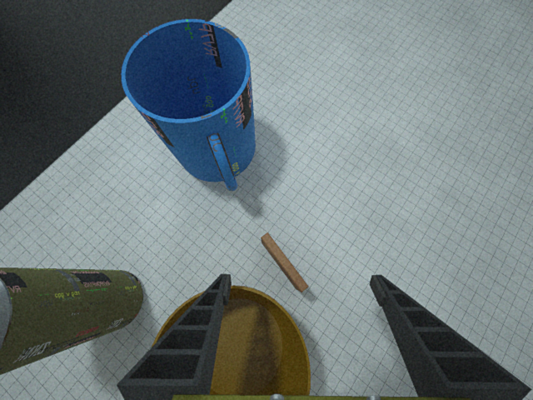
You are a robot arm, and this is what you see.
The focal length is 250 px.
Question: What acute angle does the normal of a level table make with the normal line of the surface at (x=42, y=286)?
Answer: 90 degrees

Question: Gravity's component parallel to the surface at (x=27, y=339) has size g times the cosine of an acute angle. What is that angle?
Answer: 0 degrees

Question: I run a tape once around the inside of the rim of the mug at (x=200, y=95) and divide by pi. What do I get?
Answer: 8 cm

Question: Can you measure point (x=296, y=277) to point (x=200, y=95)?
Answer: 21 cm

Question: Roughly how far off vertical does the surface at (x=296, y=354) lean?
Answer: 11 degrees

